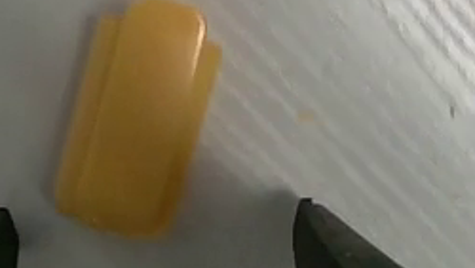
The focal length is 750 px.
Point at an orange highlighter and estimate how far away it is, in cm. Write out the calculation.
Location: (152, 59)
Opposite edges: (106, 228), (171, 0)
Apparent span = √((171 - 106)² + (228 - 0)²) = 237 px
True span ≈ 4.4 cm
Depth = focal length · true span / apparent span = 750 · 4.4 / 237 = 13.9 cm
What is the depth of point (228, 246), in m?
0.152
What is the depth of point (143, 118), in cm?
13.8
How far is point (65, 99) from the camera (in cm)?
14.6
